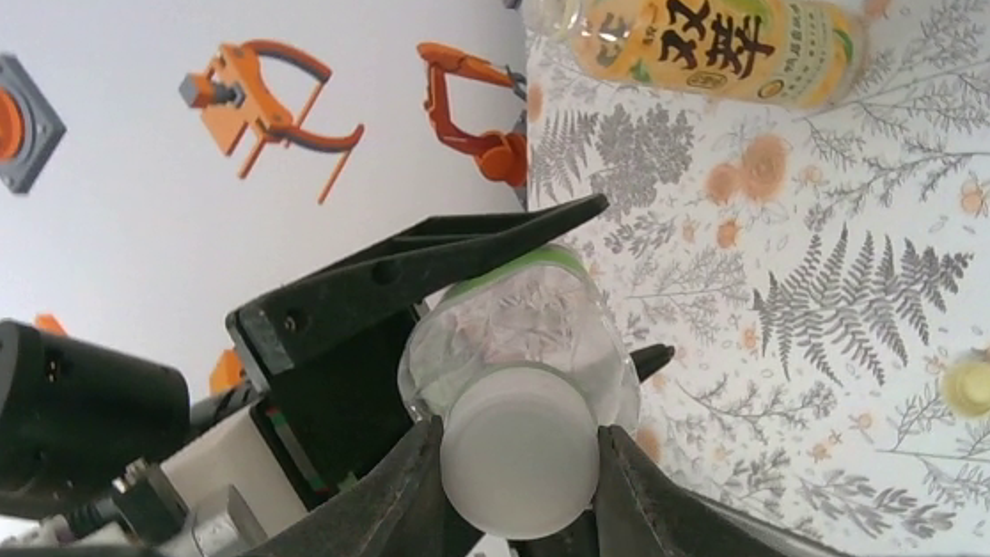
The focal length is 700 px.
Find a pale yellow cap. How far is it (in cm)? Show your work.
Pixel: (973, 385)
Edge pixels: (976, 355), (976, 417)
Size in pixels = 417 - 355 = 62 px
True size ≈ 3.3 cm
Depth = focal length · true size / size in pixels = 700 · 3.3 / 62 = 37.3 cm
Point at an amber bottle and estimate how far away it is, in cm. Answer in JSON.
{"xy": [707, 34], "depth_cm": 35.6}
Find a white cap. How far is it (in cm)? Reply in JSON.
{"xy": [517, 453], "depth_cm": 13.6}
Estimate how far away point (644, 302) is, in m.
0.62
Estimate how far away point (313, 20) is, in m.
0.75
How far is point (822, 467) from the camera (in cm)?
46.0
